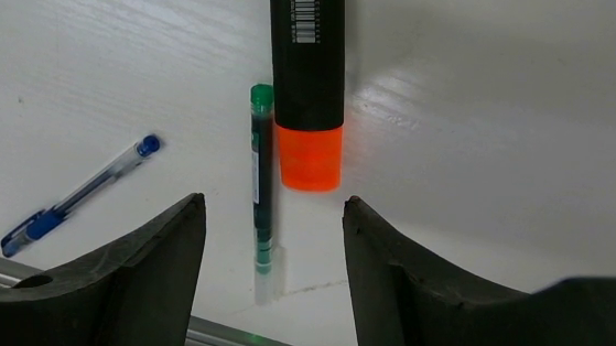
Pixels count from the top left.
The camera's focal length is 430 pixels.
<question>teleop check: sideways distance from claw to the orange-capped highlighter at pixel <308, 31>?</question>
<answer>0.5 inches right</answer>
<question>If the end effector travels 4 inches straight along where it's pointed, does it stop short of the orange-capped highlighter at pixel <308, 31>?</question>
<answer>No</answer>
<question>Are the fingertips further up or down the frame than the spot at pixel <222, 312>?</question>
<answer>Up</answer>
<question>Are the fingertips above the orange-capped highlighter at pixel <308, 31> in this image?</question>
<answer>No</answer>
